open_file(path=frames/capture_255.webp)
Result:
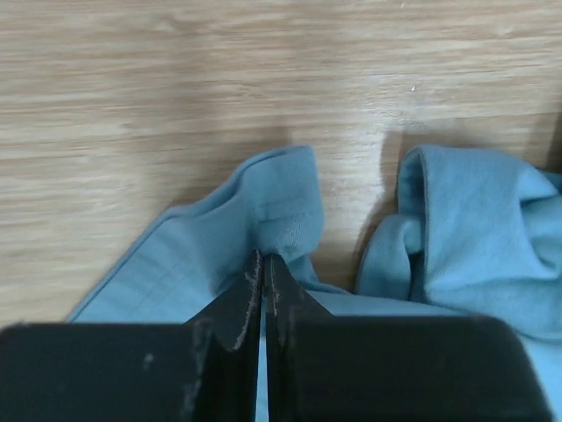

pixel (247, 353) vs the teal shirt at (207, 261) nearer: pixel (247, 353)
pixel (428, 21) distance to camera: 5.4 in
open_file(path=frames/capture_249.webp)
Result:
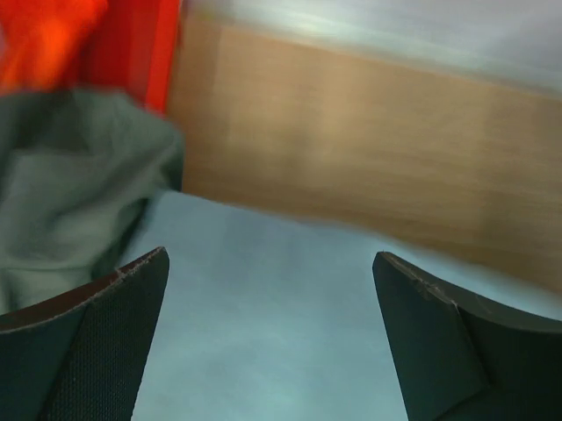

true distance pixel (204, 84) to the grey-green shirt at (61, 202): 7.4 in
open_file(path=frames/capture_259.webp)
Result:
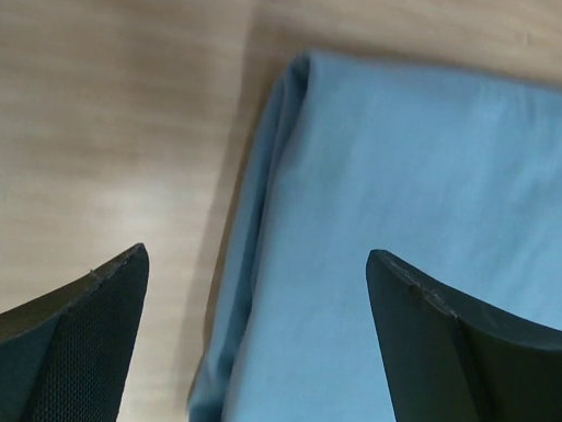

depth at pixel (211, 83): 6.7 in
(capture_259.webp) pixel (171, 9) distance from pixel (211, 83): 1.2 in
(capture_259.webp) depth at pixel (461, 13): 7.6 in
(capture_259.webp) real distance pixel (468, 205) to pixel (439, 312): 5.5 in
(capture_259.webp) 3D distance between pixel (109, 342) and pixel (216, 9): 4.8 in
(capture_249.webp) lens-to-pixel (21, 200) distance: 7.7 in
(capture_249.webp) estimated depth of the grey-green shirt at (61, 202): 8.3 in
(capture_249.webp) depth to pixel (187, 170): 13.6 in
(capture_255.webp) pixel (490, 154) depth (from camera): 5.6 in
